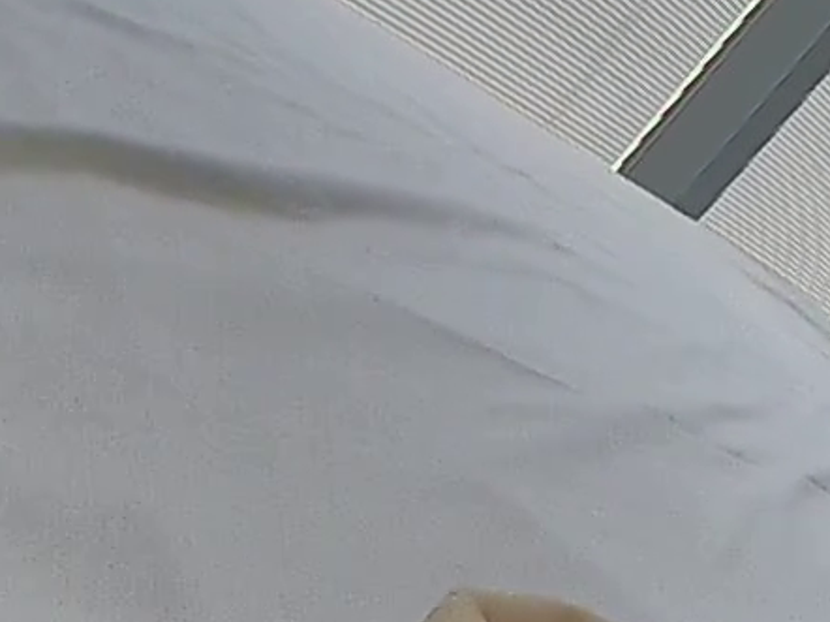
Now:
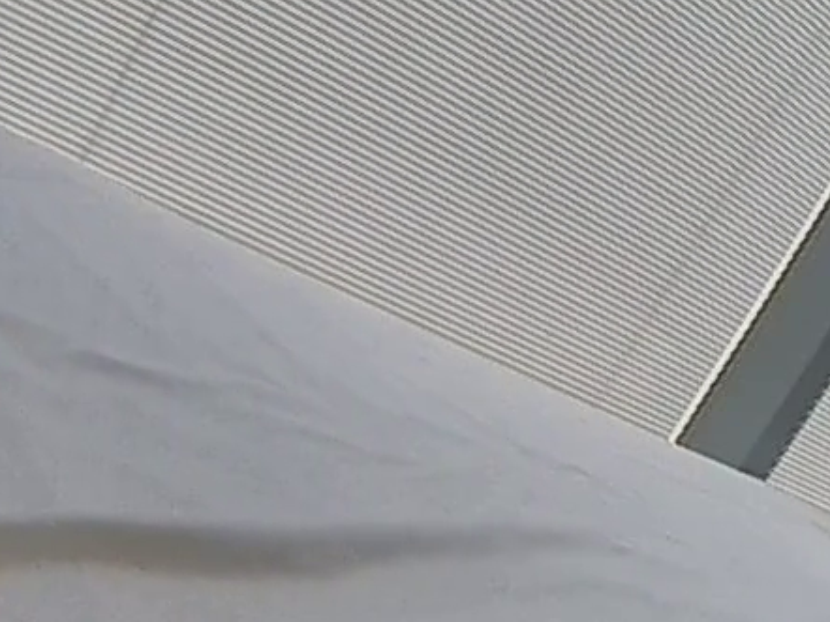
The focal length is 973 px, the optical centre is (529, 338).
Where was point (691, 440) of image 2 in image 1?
[633, 171]
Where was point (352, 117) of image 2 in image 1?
out of view
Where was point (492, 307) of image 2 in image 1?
[452, 21]
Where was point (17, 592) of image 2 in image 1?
[25, 191]
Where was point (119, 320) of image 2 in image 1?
out of view
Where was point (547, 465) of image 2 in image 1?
[495, 167]
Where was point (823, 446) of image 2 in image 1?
[755, 197]
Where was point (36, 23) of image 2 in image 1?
out of view
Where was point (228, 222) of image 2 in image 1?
out of view
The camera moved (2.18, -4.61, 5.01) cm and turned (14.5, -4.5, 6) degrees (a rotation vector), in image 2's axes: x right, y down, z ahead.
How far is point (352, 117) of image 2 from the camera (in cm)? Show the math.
Same point in image 1: out of view, so can't triangulate
Estimated depth: about 120.3 cm
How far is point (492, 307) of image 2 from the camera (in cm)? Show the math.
Same point in image 1: (452, 21)
Lens distortion: too large to triangulate
Estimated depth: about 137.0 cm
